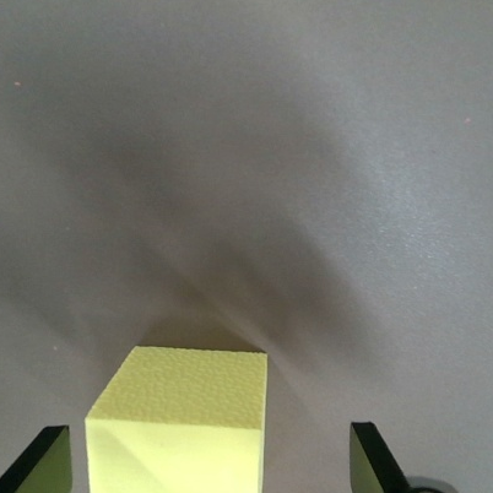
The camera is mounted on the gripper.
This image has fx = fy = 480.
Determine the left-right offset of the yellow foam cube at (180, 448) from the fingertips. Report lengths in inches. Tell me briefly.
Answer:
Approximately 0.4 inches left.
